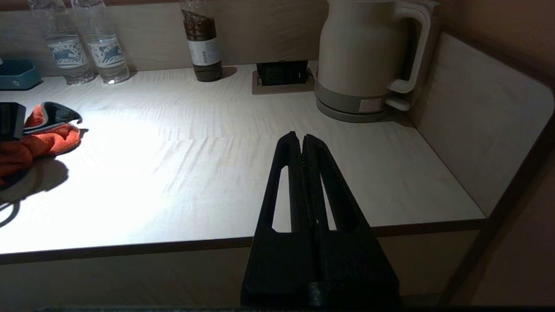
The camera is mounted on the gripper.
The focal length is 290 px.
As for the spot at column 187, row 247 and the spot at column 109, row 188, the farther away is the spot at column 109, row 188.
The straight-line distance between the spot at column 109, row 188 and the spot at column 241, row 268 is 211 millimeters.
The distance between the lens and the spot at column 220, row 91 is 619 millimeters.
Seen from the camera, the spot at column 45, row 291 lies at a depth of 360 millimeters.
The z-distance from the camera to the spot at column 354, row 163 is 416 millimeters.
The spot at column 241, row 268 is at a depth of 353 millimeters.
